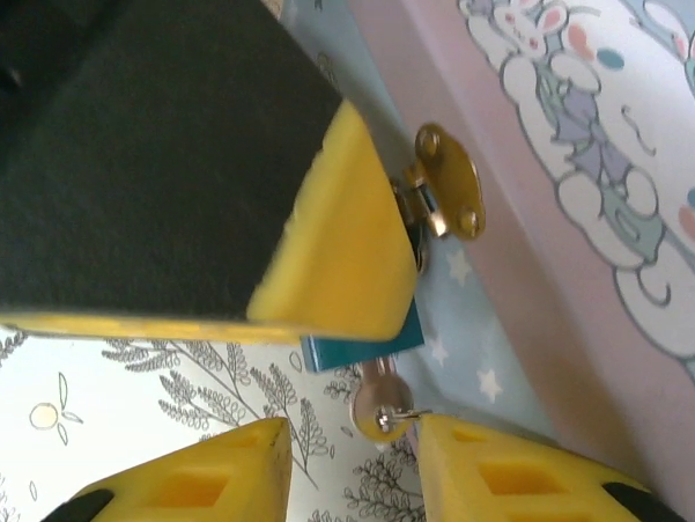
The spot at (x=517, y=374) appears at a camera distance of 8.0 cm.
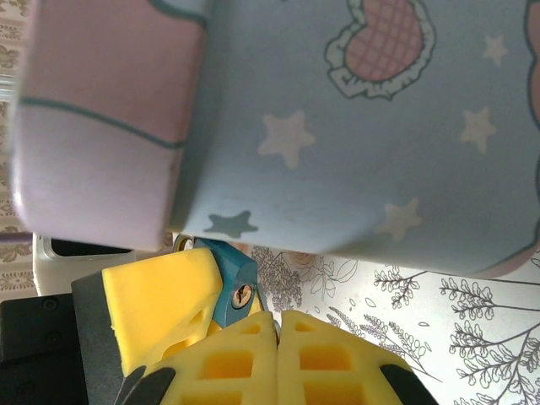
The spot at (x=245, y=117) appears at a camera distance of 5.1 cm.
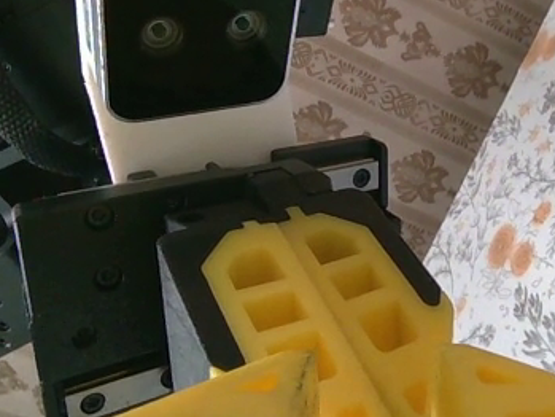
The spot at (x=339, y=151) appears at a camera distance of 18.0 cm.
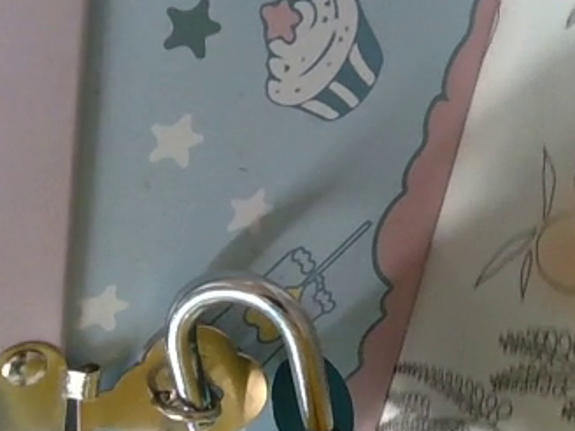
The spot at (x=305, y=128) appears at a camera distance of 9.4 cm.
